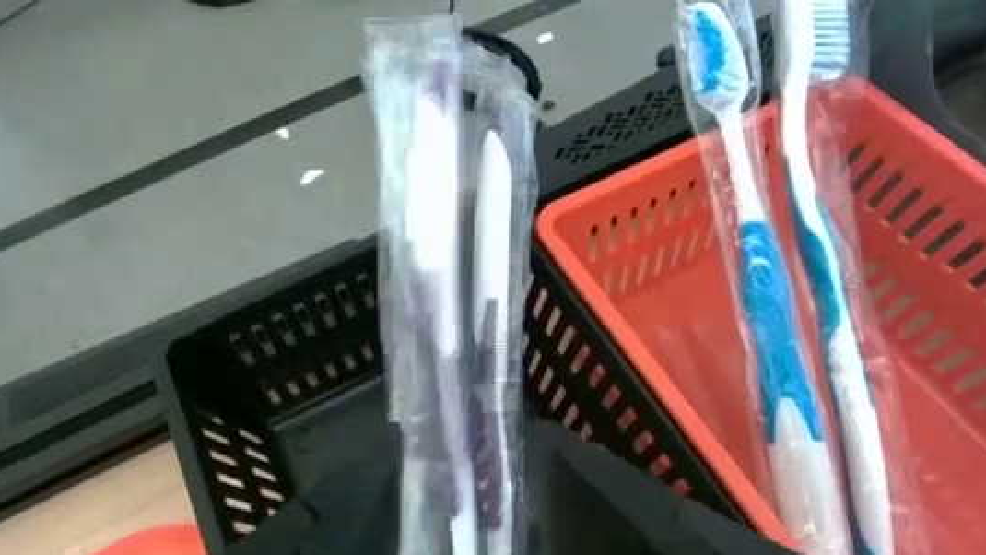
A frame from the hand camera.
Relative to the gripper, the toothbrush @ 802,476 is on the right.
Lining the jaws up with the orange basket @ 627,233 requires a translation of 2.3 inches right and 0.9 inches up.
The gripper's vertical error to the toothbrush @ 802,476, expressed in its own frame, is 1.1 inches down.
